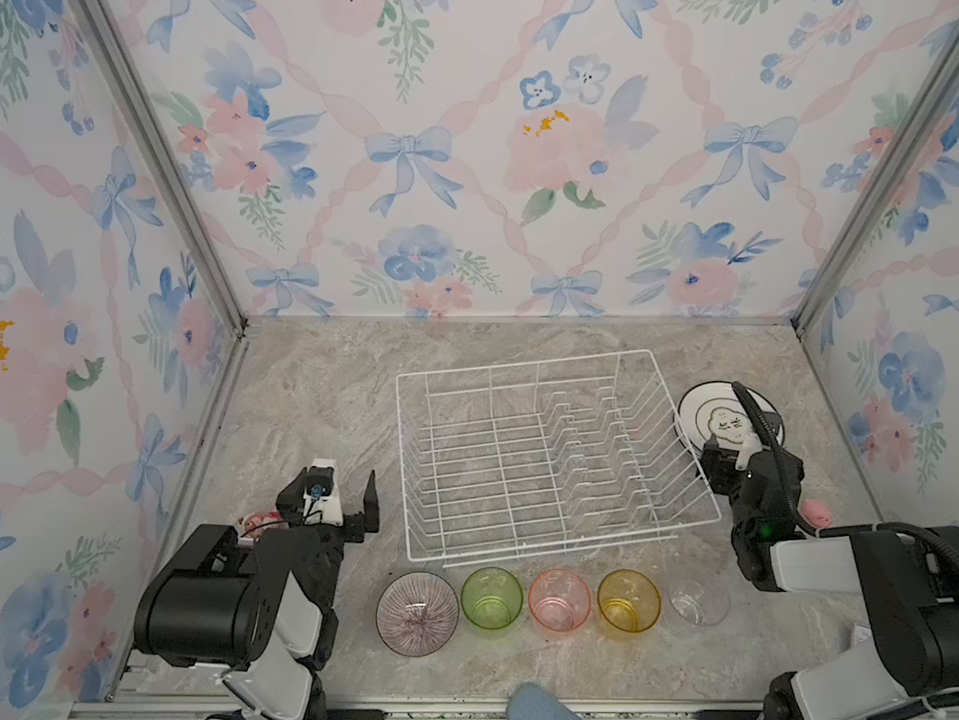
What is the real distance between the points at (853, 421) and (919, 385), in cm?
18.9
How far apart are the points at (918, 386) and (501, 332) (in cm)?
72.0
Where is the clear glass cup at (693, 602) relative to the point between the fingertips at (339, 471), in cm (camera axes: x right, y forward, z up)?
52.3, -2.2, -18.9
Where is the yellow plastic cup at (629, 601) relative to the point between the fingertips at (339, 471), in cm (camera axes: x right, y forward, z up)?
42.7, -3.0, -18.4
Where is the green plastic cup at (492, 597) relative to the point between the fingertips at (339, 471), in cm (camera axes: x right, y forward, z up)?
22.9, -2.5, -18.0
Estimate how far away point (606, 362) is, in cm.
116.1
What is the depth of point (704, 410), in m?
1.058
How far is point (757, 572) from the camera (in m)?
0.711
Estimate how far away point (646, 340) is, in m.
1.204
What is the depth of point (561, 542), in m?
0.816
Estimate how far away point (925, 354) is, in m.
0.924
